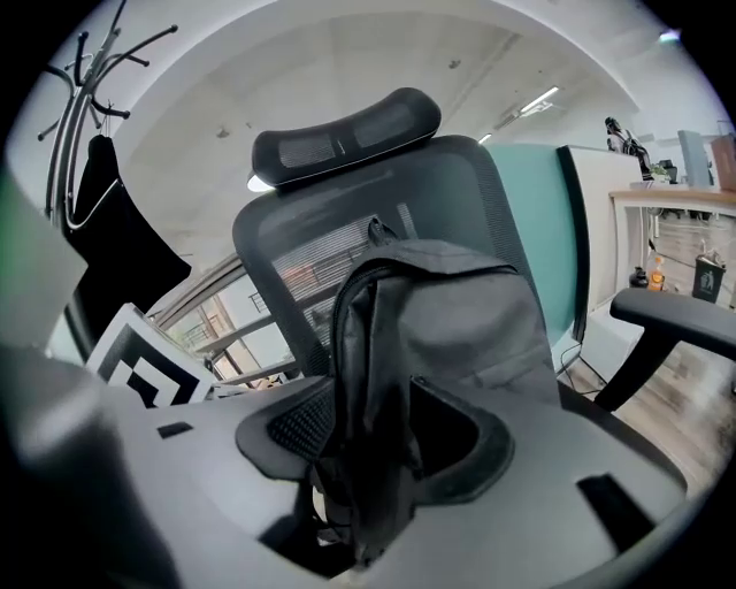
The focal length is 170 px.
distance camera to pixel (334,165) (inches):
11
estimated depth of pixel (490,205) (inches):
10
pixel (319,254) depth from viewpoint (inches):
11
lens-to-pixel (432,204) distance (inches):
11
